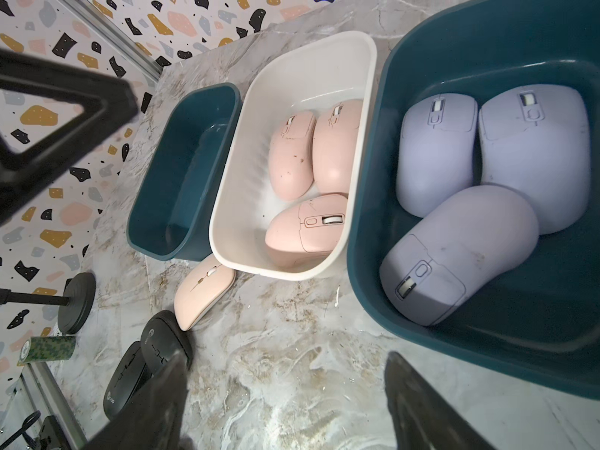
To grasp the teal bin at <555, 325>, the jaws have to slide right.
To grasp the black mouse at <162, 338>, the jaws have to slide left.
In the plane at right angles to the fingers, the tool must move to align with the pink mice at <290, 146> by 2 millimetres to the right and 33 millimetres up.
In the gripper's forward direction, the gap from the tips to the teal bin at <555, 325> measures 58 millimetres.
